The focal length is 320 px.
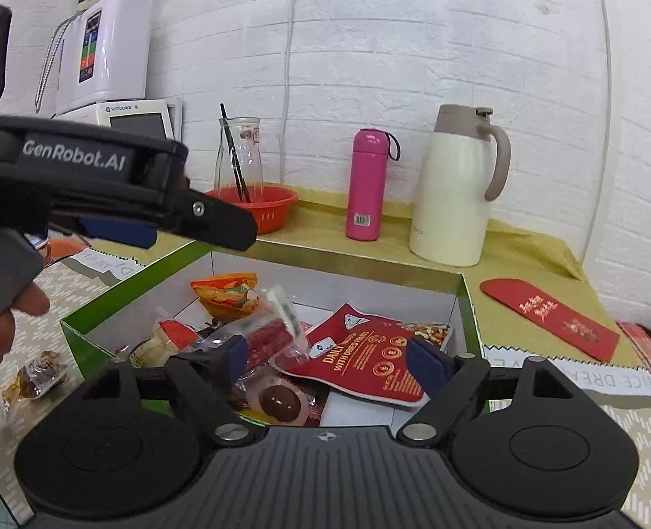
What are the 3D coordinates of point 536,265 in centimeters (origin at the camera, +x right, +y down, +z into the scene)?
(39.1, 0.3, 50.2)

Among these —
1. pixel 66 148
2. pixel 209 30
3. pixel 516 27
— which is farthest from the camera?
pixel 209 30

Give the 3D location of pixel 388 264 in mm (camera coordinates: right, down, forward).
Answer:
(60, 0, 300)

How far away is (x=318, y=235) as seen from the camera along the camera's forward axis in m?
0.575

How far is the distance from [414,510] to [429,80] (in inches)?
24.51

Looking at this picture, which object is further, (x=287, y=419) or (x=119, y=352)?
(x=119, y=352)

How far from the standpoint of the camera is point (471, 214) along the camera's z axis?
456mm

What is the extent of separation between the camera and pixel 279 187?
2.172ft

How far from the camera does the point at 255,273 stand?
0.346 metres

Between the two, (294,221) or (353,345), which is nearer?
(353,345)

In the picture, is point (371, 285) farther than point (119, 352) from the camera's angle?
Yes

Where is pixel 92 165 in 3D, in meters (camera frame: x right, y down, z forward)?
(-0.063, -0.026, 0.066)

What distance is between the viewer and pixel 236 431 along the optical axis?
0.056 metres

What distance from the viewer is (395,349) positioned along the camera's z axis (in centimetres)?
23.4

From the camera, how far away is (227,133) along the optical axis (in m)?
0.516

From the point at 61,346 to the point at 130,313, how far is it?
0.336 ft

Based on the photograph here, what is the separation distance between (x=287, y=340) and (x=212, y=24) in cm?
76.7

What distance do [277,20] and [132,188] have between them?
682 mm

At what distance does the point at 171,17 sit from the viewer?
0.590 metres

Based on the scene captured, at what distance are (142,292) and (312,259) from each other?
16.9 cm

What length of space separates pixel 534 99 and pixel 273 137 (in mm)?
538

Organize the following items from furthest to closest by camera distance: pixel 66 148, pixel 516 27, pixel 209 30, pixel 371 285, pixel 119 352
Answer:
pixel 209 30
pixel 516 27
pixel 371 285
pixel 119 352
pixel 66 148

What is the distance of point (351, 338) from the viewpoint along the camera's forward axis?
0.835 ft
